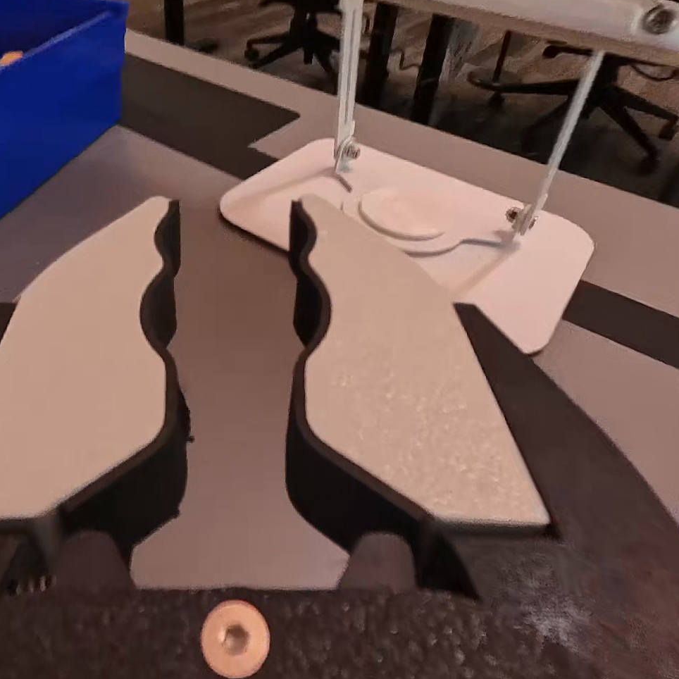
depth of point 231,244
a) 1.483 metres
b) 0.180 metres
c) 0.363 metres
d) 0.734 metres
c) 0.363 metres
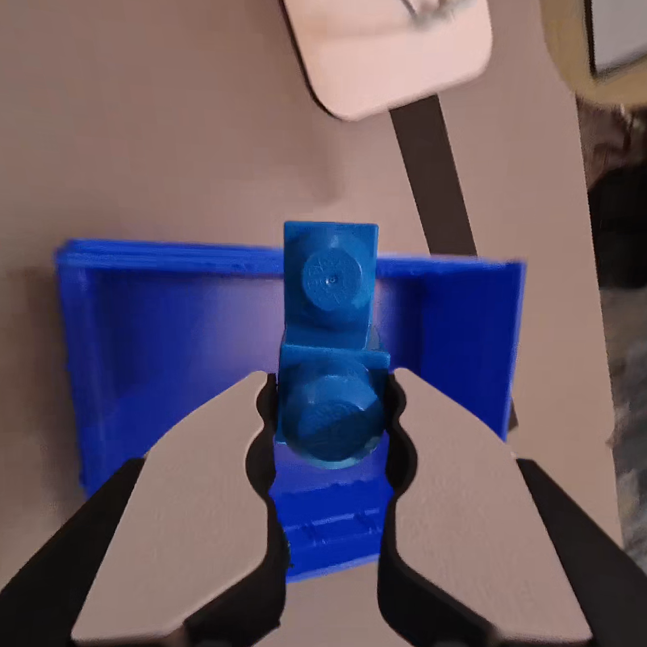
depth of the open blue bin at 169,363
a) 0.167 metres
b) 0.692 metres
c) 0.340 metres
c) 0.340 metres
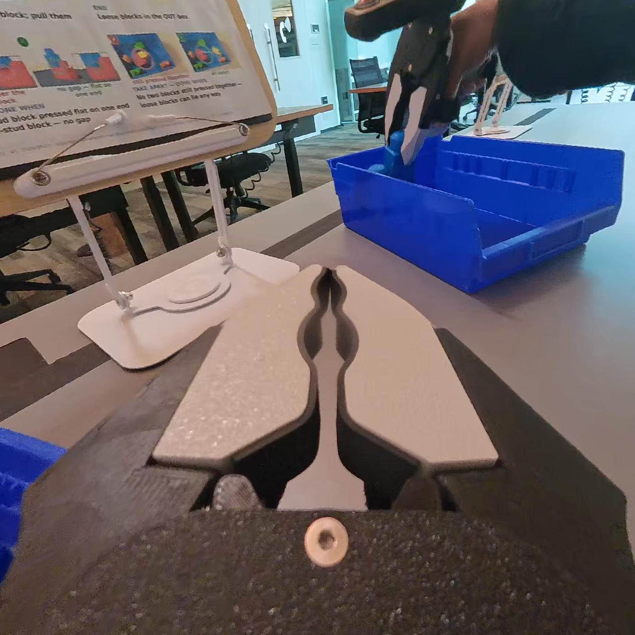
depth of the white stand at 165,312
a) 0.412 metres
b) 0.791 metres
a) 0.412 metres
